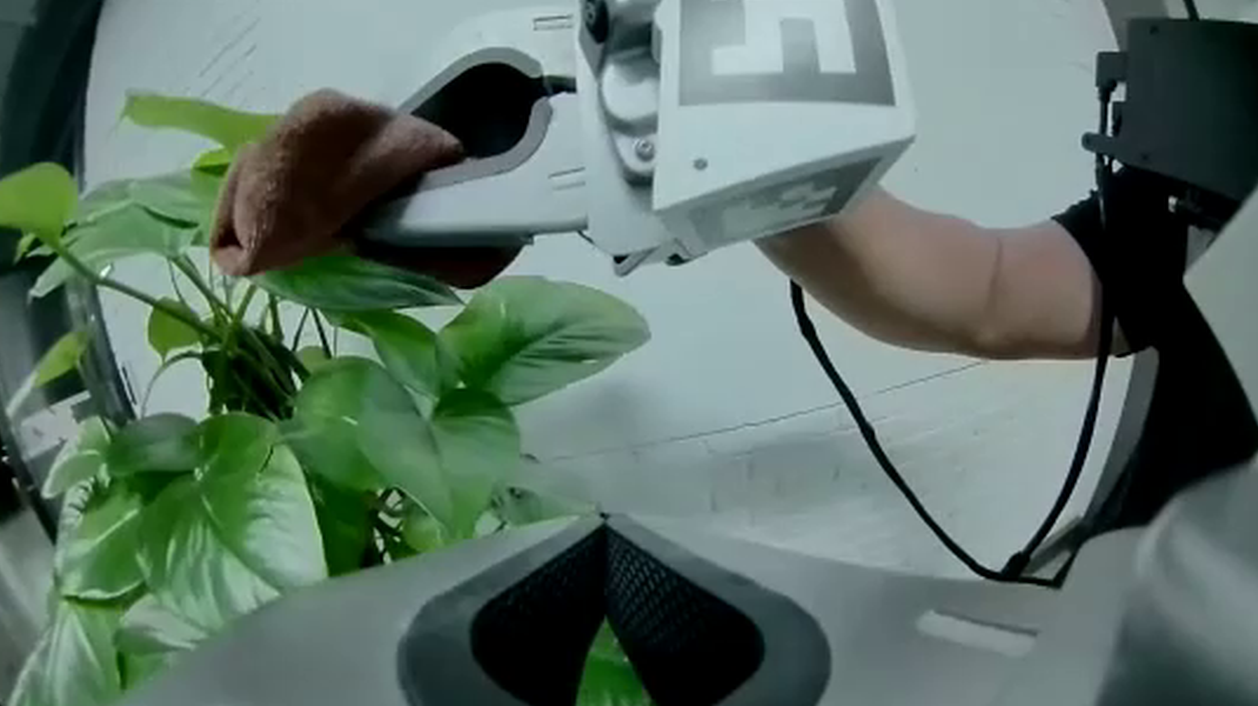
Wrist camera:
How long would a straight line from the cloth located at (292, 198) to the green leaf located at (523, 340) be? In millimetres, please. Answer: I'd say 217 mm.
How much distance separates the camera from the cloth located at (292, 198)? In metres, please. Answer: 0.103 m from the camera.
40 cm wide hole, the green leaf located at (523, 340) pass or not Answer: yes
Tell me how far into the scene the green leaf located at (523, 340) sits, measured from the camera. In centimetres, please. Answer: Close to 30.9 cm.
